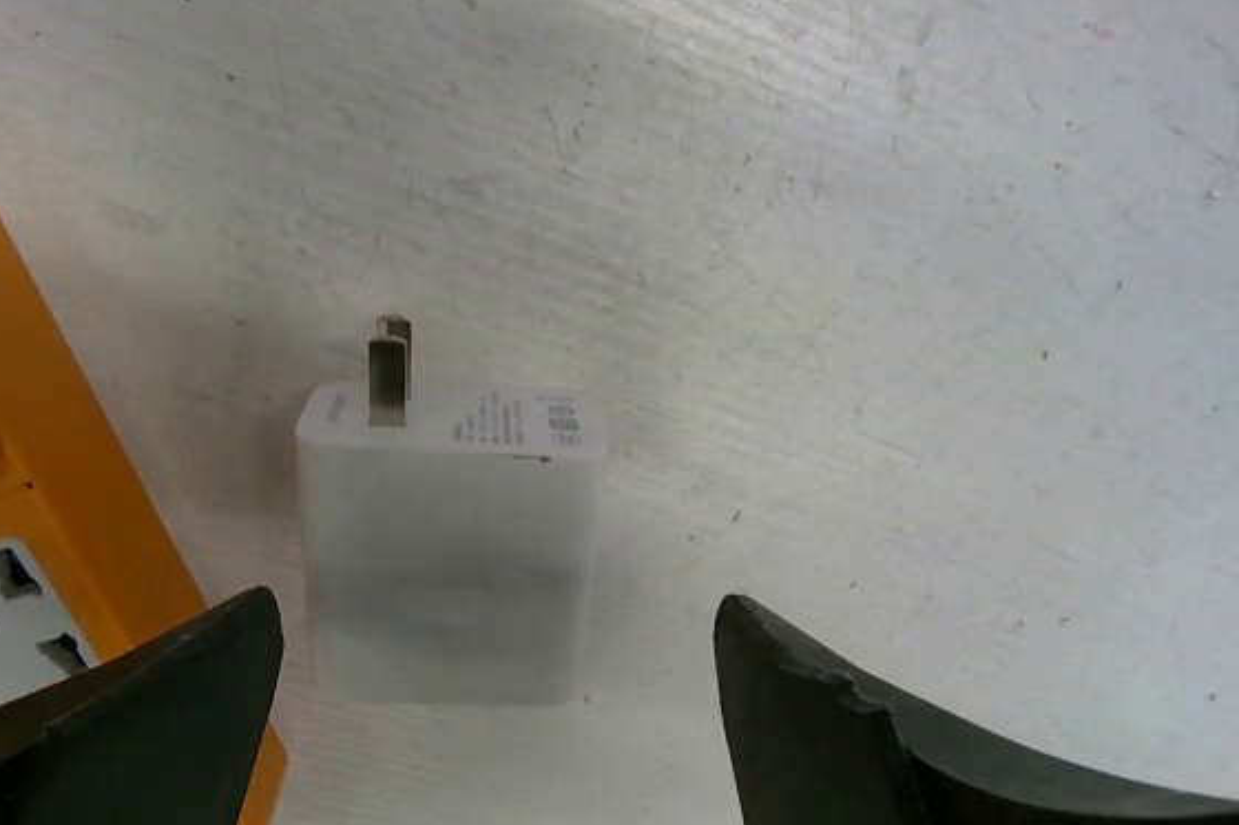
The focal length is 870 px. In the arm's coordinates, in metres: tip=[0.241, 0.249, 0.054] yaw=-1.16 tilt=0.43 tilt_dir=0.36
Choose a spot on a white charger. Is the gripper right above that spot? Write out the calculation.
White charger: pixel (450, 500)
Where the gripper would land: (496, 586)
Gap right in the image ≈ -0.008 m
Gap up in the image ≈ 0.018 m
Image right, in the arm's axes = (cos(yaw), sin(yaw)) = (cos(-1.16), sin(-1.16)) = (0.399, -0.917)
Image up, in the arm's axes = (-sin(yaw), cos(yaw)) = (0.917, 0.399)
Move = gap right * image right + gap up * image up = -0.008 * (0.399, -0.917) + 0.018 * (0.917, 0.399) = (0.013, 0.015) m
Goal = tip + move = (0.241, 0.249) + (0.013, 0.015) = (0.254, 0.264) m
Length of the move = sqrt(0.013^2 + 0.015^2) = 0.01985 m
Lined up (within 0.02 m)? 0.01985 < 0.02, so yes
